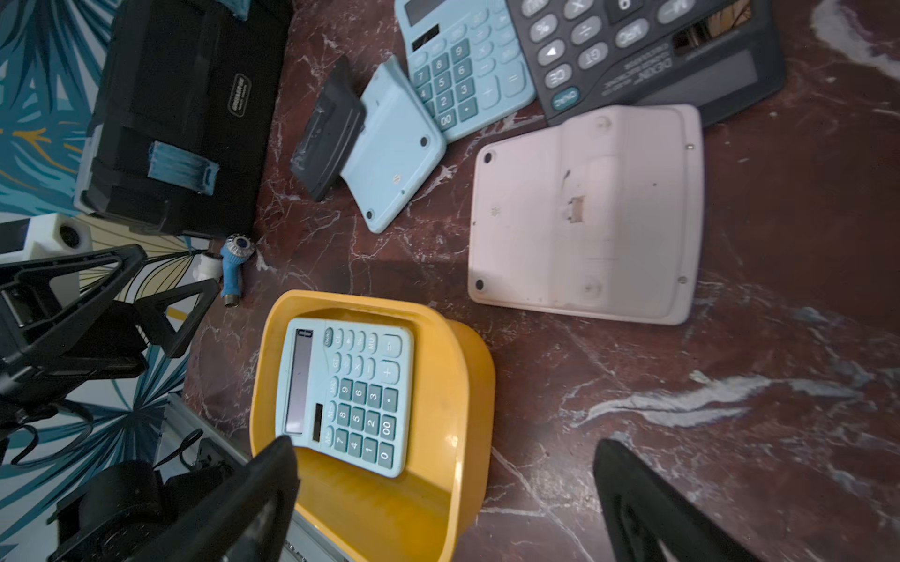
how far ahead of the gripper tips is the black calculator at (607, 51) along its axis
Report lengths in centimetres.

Roughly 17.0 centimetres

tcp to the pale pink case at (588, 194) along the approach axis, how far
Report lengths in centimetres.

Roughly 12.4 centimetres

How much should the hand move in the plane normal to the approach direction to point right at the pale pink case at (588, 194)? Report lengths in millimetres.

Right by 84 millimetres; up by 45 millimetres

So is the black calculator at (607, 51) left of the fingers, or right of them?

Right

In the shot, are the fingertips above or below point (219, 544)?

Above

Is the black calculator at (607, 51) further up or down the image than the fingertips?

Up

